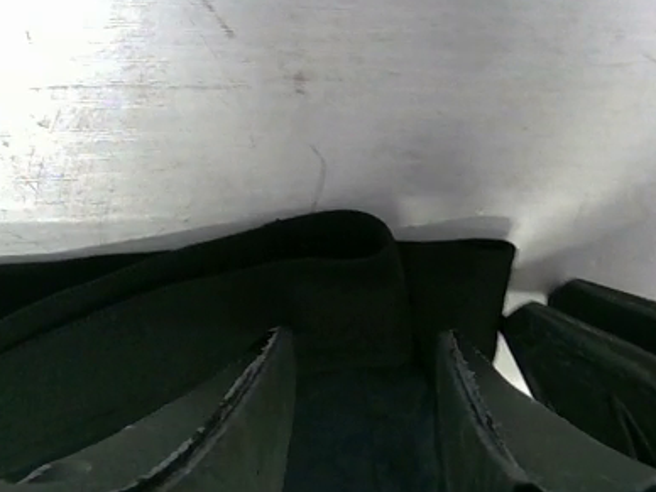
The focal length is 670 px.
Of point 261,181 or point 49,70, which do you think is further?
point 261,181

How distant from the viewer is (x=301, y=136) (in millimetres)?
142

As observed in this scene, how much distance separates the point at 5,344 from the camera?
0.14 metres

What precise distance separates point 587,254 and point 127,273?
4.63 inches

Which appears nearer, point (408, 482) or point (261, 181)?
point (261, 181)

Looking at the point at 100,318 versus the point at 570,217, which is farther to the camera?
the point at 570,217

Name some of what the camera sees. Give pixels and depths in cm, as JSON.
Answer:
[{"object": "black fabric", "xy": [335, 281], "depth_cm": 15.5}]

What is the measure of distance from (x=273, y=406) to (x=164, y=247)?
0.05 metres

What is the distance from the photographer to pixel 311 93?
0.14 m

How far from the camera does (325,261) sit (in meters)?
0.15

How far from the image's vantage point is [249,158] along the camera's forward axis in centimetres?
14.4

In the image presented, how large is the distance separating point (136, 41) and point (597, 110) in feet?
0.32

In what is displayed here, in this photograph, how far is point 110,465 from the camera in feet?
0.25

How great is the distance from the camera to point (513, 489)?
0.06m

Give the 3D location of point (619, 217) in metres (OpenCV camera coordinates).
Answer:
(0.077, -0.008, 0.168)

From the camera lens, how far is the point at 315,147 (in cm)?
14.4

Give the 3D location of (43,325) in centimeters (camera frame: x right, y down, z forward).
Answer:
(-6.0, 1.7, 14.5)

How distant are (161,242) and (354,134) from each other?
51mm
